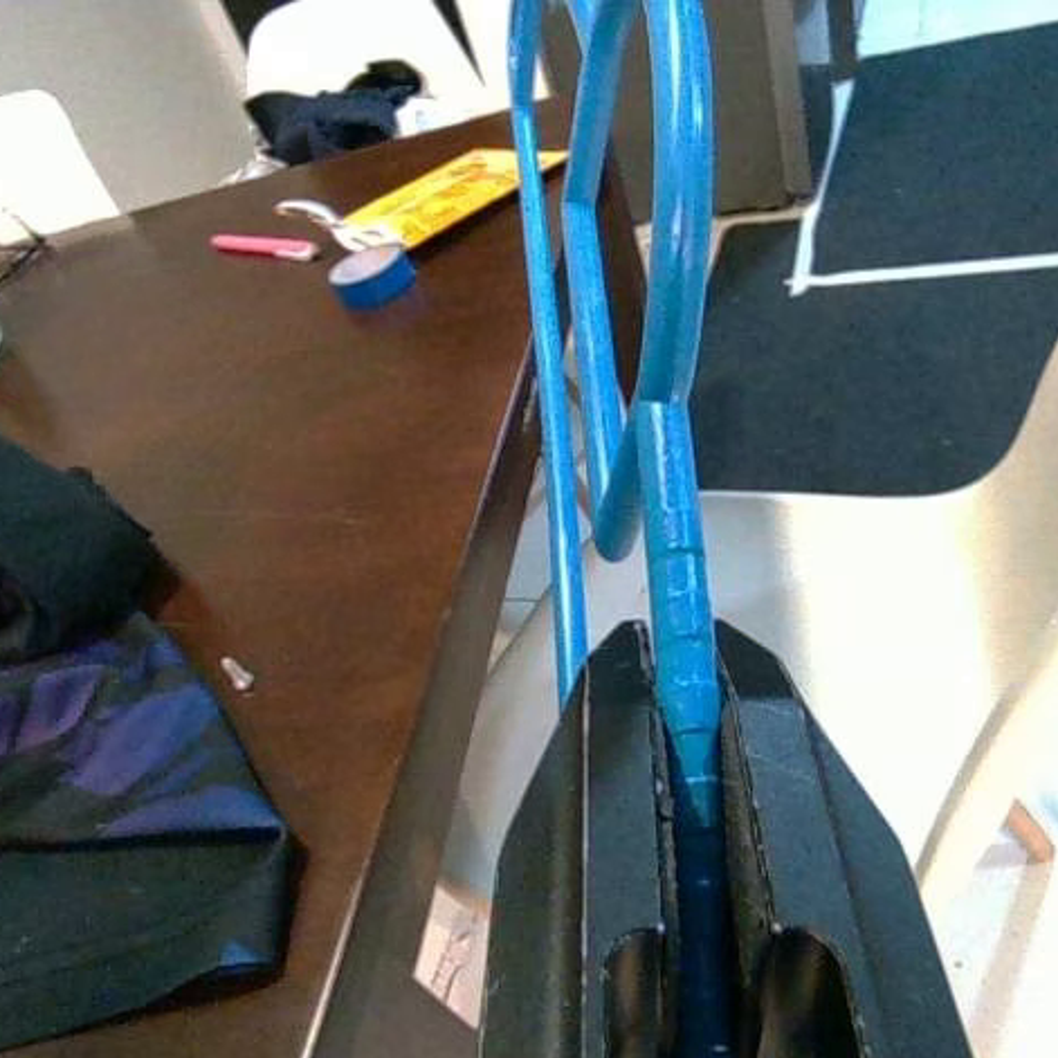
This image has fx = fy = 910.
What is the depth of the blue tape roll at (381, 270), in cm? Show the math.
Real span ≈ 5.0 cm
Edge pixels: (338, 293), (408, 257)
Span in pixels = √((408 − 338)² + (293 − 257)²) = 79 px
Depth = focal length × real span / span in pixels = 910 × 5.0 / 79 = 57.6 cm
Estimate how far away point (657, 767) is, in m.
0.08
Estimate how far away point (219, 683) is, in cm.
34.3
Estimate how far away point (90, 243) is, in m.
0.90
